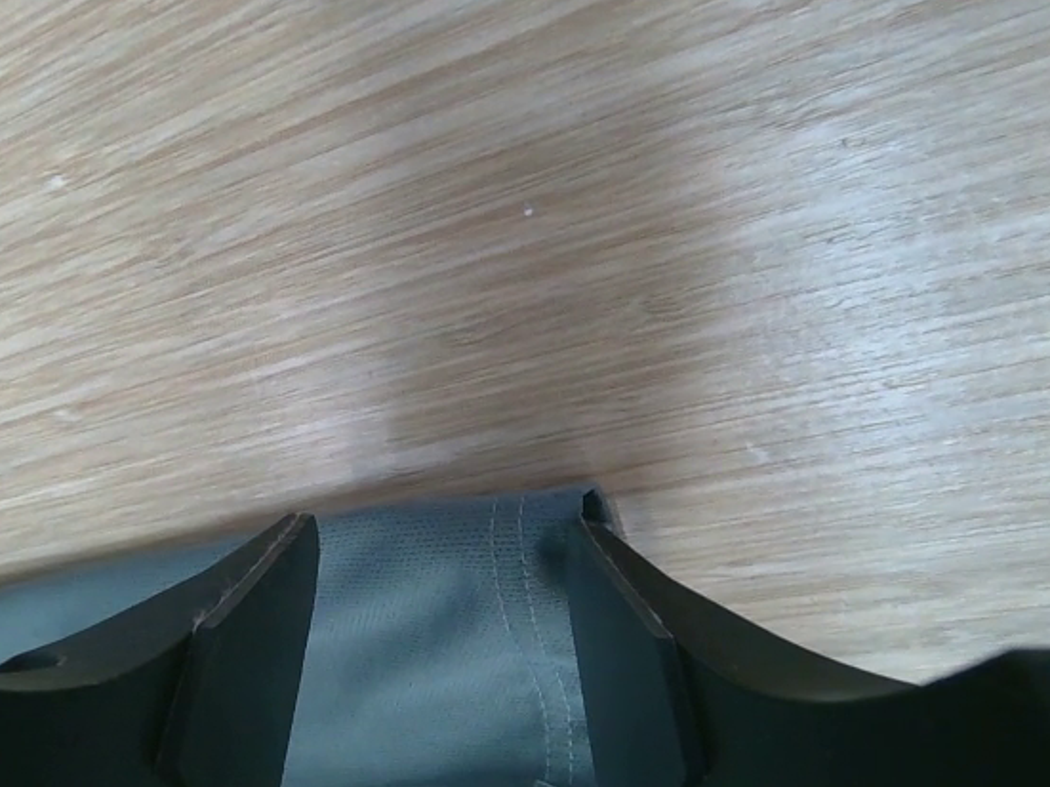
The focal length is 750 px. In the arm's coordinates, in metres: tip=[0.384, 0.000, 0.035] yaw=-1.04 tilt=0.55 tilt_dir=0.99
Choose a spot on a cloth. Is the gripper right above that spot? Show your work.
Cloth: pixel (437, 778)
Where the gripper would land: (463, 488)
Offset right in the picture ≈ -0.004 m
Offset up in the picture ≈ -0.084 m
Picture right, in the arm's axes = (cos(yaw), sin(yaw)) = (cos(-1.04), sin(-1.04)) = (0.506, -0.862)
Picture up, in the arm's axes = (-sin(yaw), cos(yaw)) = (0.862, 0.506)
Move = offset right × picture right + offset up × picture up = -0.004 × (0.506, -0.862) + (-0.084) × (0.862, 0.506) = (-0.074, -0.039) m
Target = tip + move = (0.384, 0.000) + (-0.074, -0.039) = (0.310, -0.039) m
Distance to move = √((-0.074)² + (-0.039)²) = 0.084 m
Lined up (within 0.02 m)? 0.084 ≥ 0.02, so no
